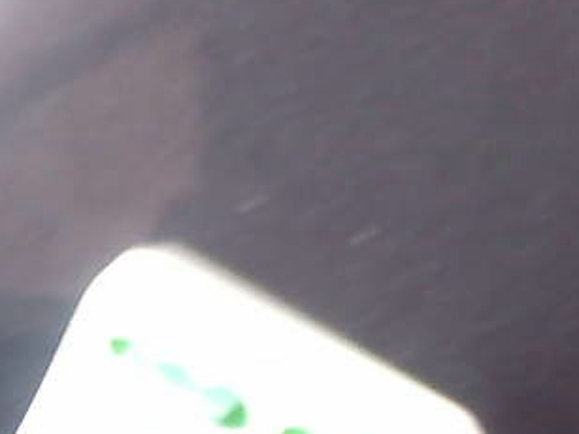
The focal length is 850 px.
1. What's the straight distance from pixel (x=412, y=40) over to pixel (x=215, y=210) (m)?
0.032m.
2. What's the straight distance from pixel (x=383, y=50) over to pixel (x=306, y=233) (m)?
0.024m.
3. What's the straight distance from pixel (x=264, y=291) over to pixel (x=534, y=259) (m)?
0.033m.
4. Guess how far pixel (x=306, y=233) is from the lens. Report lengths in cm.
10.6cm.
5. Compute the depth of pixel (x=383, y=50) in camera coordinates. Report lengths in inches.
4.2in.
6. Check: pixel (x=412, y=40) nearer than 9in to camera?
Yes.
